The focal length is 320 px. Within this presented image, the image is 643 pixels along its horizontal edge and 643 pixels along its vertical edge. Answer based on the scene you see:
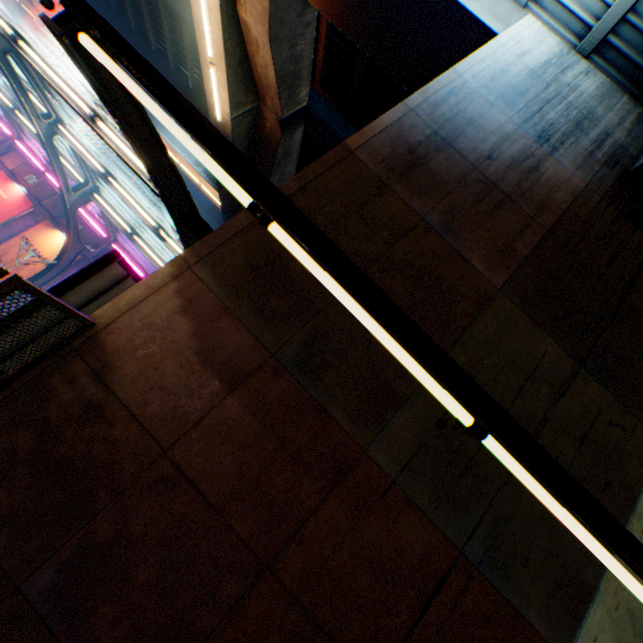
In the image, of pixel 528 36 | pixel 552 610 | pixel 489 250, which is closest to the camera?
pixel 552 610

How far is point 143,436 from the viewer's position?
3324 millimetres

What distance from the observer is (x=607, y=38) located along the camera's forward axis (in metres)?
6.59

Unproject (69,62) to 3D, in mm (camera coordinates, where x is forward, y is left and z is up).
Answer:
(42781, 33490, 34426)

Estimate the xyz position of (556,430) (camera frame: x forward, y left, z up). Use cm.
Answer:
(418, -305, -142)

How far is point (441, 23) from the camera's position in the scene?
7152 millimetres

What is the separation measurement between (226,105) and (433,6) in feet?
27.6

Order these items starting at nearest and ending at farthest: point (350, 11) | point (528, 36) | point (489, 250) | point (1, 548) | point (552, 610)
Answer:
point (1, 548)
point (552, 610)
point (489, 250)
point (528, 36)
point (350, 11)

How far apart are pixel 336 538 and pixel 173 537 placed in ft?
5.31

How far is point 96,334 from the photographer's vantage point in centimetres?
353

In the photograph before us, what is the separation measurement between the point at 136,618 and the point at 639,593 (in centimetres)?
396

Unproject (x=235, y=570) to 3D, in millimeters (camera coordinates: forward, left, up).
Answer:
(3131, 837, -2422)

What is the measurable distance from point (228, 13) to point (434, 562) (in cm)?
1410

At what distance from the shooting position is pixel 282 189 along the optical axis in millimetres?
4512

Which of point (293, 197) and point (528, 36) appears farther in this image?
point (528, 36)

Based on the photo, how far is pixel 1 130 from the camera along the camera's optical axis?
15.7 meters

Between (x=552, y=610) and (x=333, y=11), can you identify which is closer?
(x=552, y=610)

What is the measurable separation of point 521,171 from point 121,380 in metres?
6.72

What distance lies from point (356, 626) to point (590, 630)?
8.78 ft

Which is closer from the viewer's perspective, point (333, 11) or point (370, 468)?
point (370, 468)

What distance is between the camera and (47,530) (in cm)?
296

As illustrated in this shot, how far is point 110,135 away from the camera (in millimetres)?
5883

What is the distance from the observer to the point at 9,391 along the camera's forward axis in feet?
10.6
